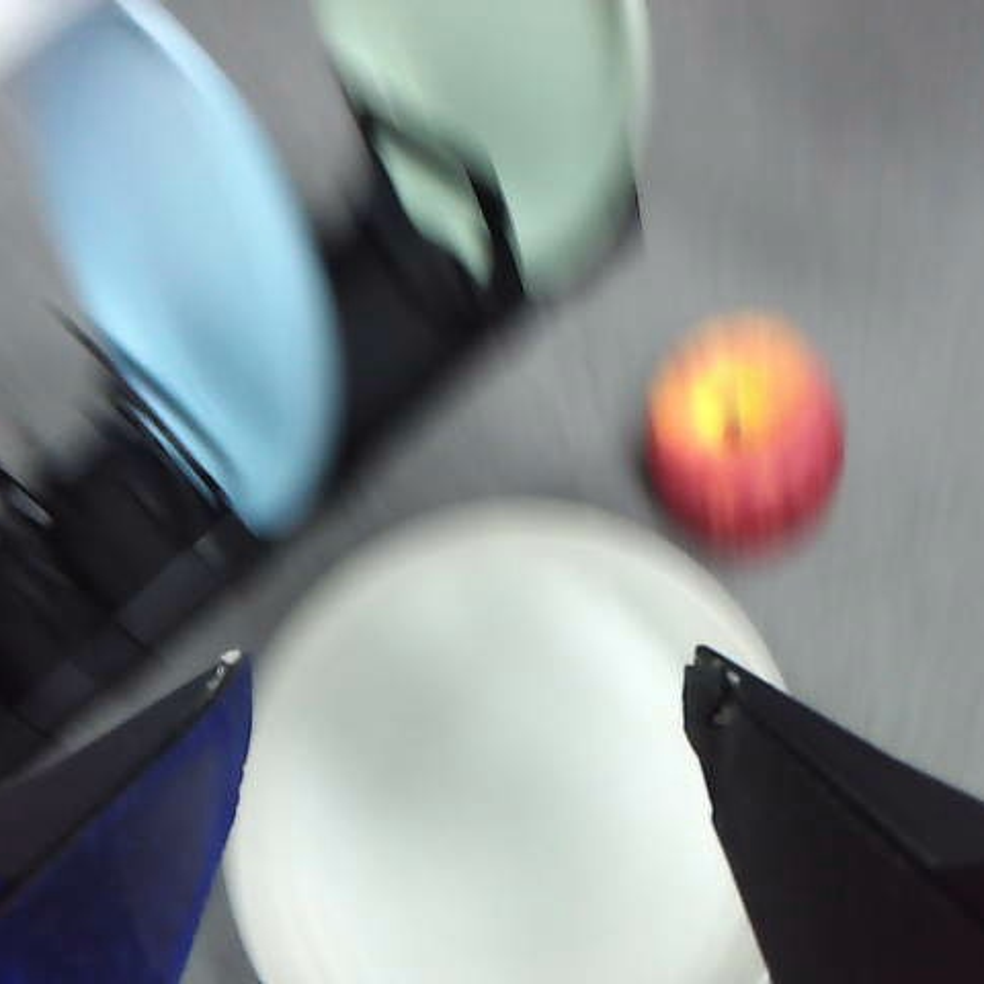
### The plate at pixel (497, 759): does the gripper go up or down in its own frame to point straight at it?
Go down.

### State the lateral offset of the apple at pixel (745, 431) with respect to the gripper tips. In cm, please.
10.0 cm right, more or less.

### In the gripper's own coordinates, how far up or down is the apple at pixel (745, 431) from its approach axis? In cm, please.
Move 2.8 cm down.

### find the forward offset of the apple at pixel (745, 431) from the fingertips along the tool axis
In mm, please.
Estimated 224 mm.

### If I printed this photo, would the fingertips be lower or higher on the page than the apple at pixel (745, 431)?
In the photo, the fingertips appear lower than the apple at pixel (745, 431).

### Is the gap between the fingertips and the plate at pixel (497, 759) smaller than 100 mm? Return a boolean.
false

